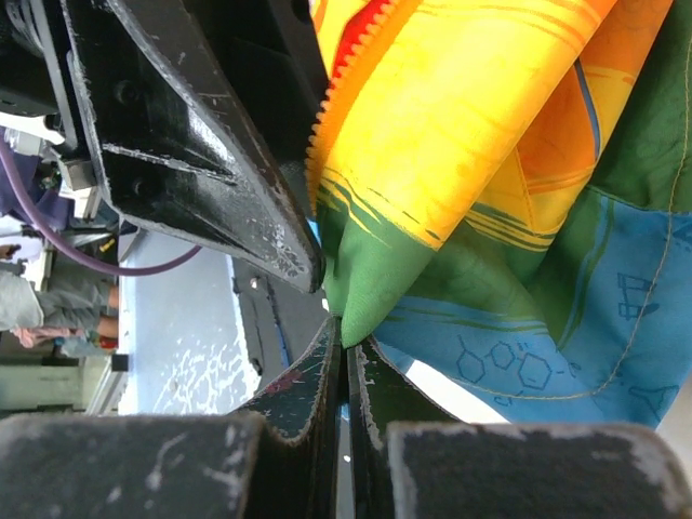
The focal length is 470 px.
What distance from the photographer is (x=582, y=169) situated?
0.462 ft

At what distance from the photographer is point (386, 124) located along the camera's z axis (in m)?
0.112

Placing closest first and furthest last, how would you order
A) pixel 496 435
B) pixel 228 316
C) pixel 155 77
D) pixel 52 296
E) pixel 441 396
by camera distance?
pixel 496 435
pixel 155 77
pixel 441 396
pixel 228 316
pixel 52 296

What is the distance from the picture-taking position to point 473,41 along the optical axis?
0.340 feet

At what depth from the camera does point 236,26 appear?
15.2 centimetres

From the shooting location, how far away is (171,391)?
0.535 metres

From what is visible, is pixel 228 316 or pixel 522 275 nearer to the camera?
pixel 522 275

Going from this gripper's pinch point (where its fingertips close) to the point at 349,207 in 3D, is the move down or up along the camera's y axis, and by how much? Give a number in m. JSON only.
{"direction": "up", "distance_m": 0.035}

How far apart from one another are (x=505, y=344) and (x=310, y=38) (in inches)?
4.40

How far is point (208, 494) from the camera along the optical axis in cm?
3.0

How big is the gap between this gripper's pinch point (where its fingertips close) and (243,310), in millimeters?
269

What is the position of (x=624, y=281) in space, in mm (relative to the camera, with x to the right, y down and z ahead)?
(94, 8, 155)

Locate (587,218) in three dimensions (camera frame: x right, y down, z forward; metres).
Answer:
(0.086, -0.014, 0.164)

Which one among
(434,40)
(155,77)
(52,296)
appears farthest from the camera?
(52,296)

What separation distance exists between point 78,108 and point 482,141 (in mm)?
127

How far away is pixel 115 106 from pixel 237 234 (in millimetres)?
52

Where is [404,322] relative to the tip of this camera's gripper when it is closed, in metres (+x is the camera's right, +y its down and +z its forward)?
(0.017, -0.003, -0.014)

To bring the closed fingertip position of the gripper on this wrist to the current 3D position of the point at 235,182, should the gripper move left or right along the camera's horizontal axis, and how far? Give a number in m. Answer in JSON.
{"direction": "left", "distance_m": 0.029}

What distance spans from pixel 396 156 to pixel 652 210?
0.318 feet

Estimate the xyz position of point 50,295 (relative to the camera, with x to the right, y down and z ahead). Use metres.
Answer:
(-1.656, 0.203, 2.643)

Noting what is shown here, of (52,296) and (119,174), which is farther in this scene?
(52,296)

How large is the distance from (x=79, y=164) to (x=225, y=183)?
61mm

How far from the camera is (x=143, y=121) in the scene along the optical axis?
146 millimetres

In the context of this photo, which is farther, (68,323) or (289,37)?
(68,323)

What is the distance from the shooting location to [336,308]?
0.124m

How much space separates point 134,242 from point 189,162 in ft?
2.423

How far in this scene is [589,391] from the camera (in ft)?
0.492
